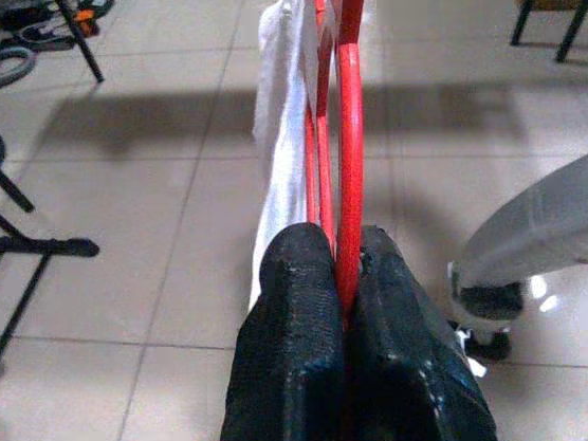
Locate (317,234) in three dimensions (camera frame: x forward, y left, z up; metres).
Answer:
(0.081, -0.004, -0.003)

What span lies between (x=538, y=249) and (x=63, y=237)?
1.080 metres

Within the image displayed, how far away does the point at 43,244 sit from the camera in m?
1.078

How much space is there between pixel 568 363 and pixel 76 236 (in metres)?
1.157

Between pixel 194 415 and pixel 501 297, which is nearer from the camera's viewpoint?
pixel 501 297

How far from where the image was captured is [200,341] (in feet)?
3.052

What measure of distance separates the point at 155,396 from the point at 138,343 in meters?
0.124

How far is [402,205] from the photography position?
1.075 metres

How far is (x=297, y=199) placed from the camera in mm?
152

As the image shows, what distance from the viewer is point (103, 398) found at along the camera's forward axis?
0.883 meters

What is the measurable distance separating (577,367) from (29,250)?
126.8cm

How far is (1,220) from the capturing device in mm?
998

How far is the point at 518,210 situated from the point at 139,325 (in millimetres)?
805

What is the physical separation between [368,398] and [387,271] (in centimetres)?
2.0

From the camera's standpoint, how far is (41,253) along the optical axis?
1087 millimetres

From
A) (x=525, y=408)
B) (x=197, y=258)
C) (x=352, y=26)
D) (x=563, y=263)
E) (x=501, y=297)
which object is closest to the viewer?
(x=352, y=26)

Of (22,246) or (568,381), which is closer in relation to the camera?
(568,381)

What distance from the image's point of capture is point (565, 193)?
1.410ft

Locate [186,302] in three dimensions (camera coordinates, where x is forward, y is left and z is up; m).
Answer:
(0.979, 0.245, -0.188)

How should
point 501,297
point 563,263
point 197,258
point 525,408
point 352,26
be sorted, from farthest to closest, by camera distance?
point 197,258
point 525,408
point 501,297
point 563,263
point 352,26

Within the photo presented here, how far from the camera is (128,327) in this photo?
96.0 centimetres

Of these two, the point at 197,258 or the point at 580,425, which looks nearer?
the point at 580,425

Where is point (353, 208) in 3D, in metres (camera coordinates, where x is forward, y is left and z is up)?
(0.070, -0.010, 0.002)
